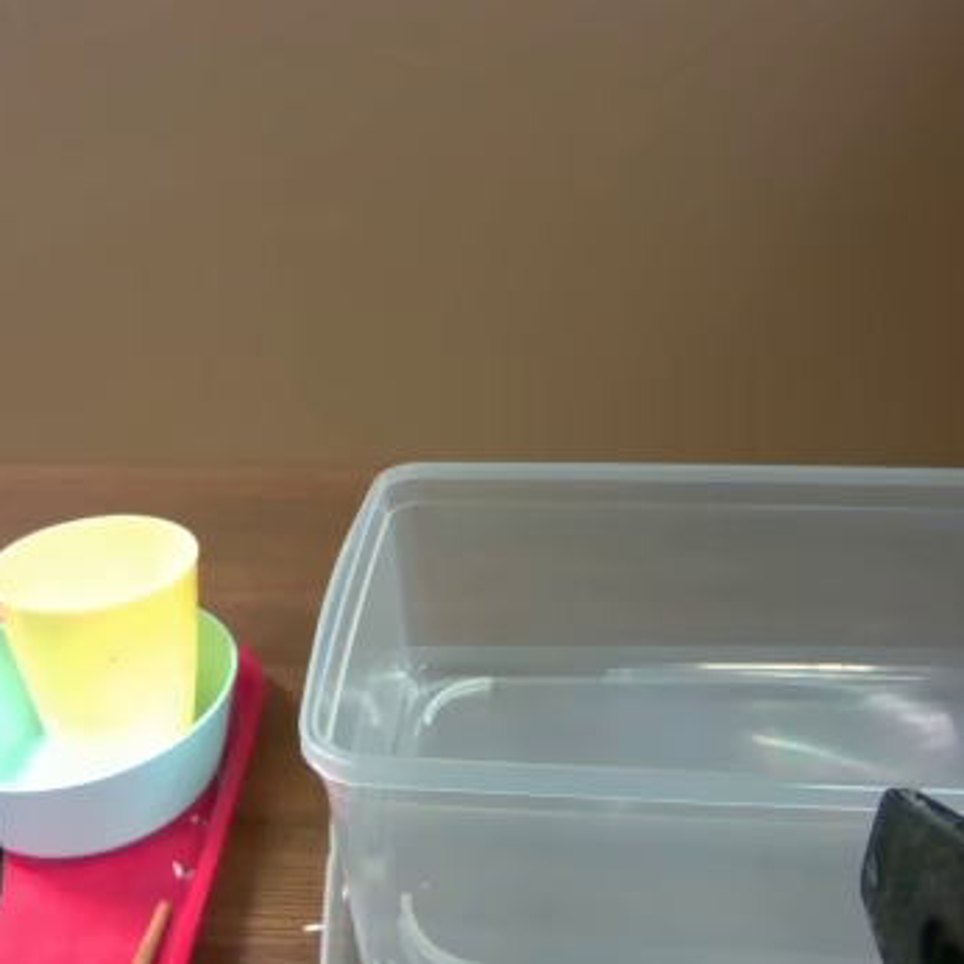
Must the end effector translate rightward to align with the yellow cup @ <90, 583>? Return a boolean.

false

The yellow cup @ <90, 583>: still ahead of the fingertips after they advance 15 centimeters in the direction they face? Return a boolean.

true

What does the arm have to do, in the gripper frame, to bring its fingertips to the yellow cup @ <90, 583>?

left by 12.9 centimeters / down by 9.7 centimeters / forward by 22.0 centimeters

